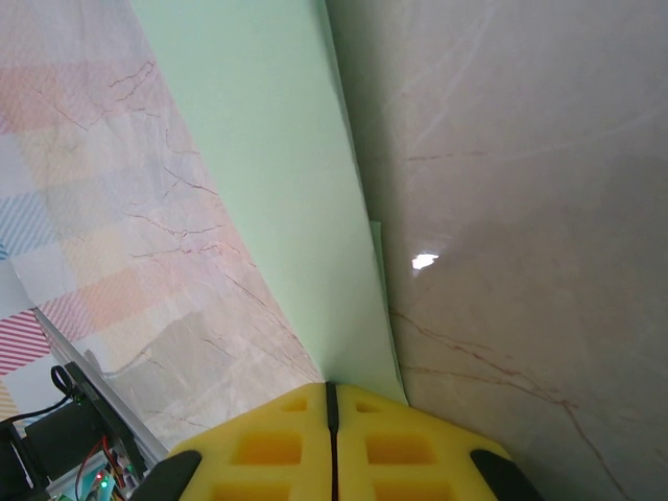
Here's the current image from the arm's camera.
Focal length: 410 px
> Along the gripper's pointing direction, how far is the fingertip plane from the mint-green paper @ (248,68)? Round it.
0.01 meters
> left/right + up/down from the gripper's centerline to the mint-green paper
Round it.
Left by 0.02 meters / up by 0.07 meters
